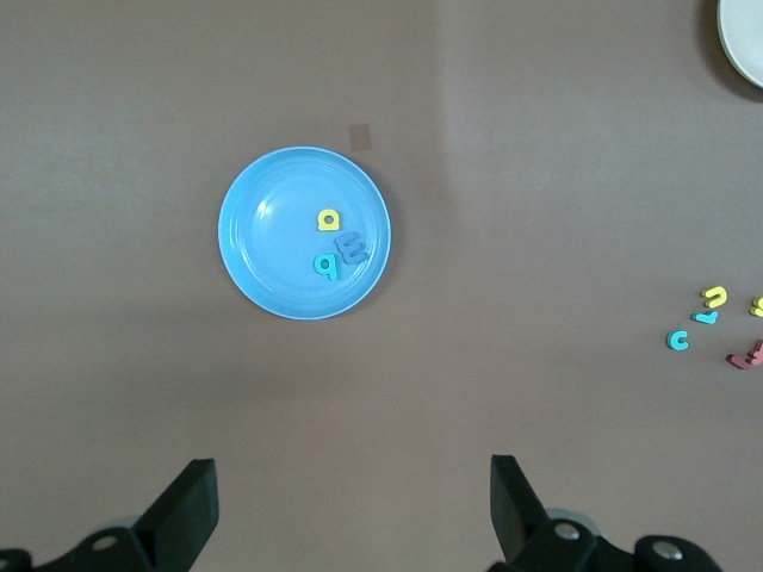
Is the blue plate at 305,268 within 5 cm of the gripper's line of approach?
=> no
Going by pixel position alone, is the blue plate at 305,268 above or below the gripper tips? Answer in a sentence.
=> In the 2D image, the blue plate at 305,268 is above the gripper tips.
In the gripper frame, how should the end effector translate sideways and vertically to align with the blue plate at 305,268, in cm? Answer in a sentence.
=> It's 8.5 cm left and 5.5 cm up.
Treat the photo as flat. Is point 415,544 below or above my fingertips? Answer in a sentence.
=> Point 415,544 appears below the fingertips in the photo.
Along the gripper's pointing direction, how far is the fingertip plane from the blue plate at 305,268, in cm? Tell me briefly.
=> 39.4 cm more.
